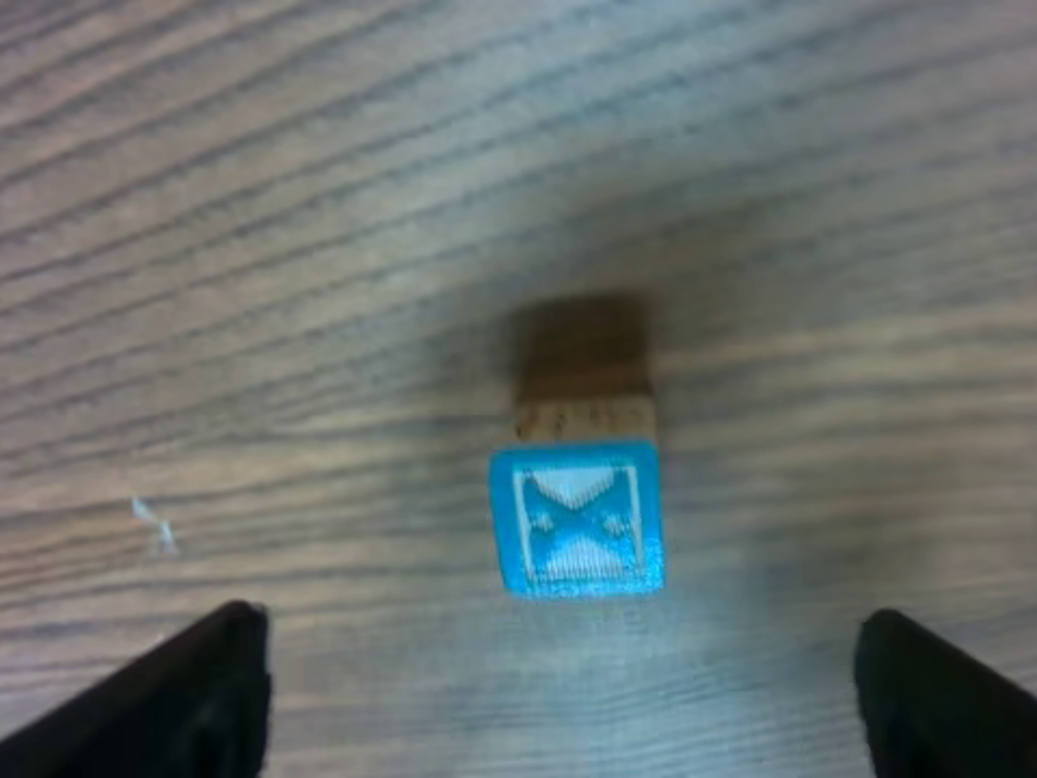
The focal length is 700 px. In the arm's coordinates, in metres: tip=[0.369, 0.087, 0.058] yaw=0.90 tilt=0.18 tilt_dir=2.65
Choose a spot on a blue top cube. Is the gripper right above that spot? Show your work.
Blue top cube: at (573, 489)
Spot straight below the gripper: (589, 529)
Gap right in the image ≈ -0.003 m
Gap up in the image ≈ 0.008 m
Image right, in the arm's axes = (cos(yaw), sin(yaw)) = (cos(0.90), sin(0.90)) = (0.622, 0.783)
Image up, in the arm's axes = (-sin(yaw), cos(yaw)) = (-0.783, 0.622)
Move = gap right × image right + gap up × image up = -0.003 × (0.622, 0.783) + 0.008 × (-0.783, 0.622) = (-0.008, 0.003) m
Goal = tip + move = (0.369, 0.087) + (-0.008, 0.003) = (0.361, 0.090) m
Length of the move = √((-0.008)² + 0.003²) = 0.009 m
Lined up (within 0.02 m)? 0.009 < 0.02, so yes
